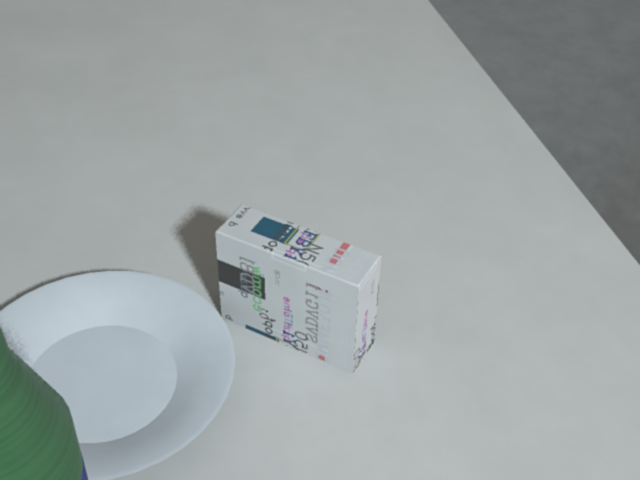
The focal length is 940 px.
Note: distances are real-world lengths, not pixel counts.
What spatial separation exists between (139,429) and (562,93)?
160.5cm

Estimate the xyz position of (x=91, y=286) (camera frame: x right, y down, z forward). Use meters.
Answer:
(-0.139, 0.028, 0.569)

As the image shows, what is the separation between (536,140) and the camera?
716 mm

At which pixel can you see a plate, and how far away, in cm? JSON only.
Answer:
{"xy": [125, 362], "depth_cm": 53.9}

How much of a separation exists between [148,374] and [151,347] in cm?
2.0

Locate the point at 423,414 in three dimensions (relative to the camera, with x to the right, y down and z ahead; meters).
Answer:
(0.057, 0.097, 0.520)

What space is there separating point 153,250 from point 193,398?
13.7 centimetres

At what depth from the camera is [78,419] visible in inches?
20.02

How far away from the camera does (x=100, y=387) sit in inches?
20.67

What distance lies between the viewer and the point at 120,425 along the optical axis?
0.506 metres

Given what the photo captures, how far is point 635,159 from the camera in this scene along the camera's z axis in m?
1.772

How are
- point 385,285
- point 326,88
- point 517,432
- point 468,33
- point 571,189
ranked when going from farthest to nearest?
point 468,33 > point 326,88 > point 571,189 > point 385,285 > point 517,432

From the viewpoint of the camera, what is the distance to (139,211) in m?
0.645

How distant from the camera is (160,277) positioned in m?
0.572

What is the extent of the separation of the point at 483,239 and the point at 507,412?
5.70 inches

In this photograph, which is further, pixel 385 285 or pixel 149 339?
pixel 385 285

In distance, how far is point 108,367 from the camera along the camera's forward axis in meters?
0.536

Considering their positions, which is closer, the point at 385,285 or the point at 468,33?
the point at 385,285
